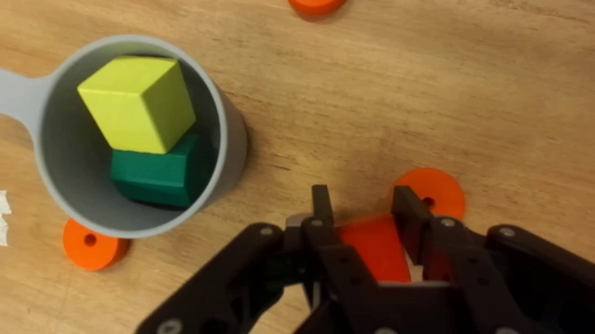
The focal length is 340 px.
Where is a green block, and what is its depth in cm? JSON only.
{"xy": [153, 174], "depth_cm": 16.3}
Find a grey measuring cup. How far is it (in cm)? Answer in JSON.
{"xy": [237, 144], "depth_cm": 16.5}
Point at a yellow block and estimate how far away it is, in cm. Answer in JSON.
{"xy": [125, 111], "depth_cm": 14.3}
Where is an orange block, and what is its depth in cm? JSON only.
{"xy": [378, 250], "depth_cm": 15.2}
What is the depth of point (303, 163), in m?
0.194
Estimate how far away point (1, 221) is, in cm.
21.7
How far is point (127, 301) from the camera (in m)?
0.207
